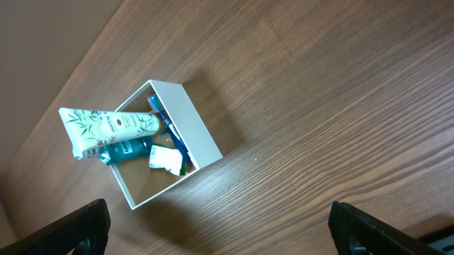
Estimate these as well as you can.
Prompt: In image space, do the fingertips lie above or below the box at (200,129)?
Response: below

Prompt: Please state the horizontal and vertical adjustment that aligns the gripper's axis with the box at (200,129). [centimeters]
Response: 5.1 centimeters to the left, then 12.5 centimeters down

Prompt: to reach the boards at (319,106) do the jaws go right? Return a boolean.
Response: true

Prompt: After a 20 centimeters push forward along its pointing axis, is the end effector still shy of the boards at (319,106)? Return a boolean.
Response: true

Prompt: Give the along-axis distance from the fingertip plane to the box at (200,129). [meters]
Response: approx. 0.345 meters

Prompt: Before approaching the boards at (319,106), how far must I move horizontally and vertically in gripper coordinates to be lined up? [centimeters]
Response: 16.3 centimeters to the right, then 6.3 centimeters down

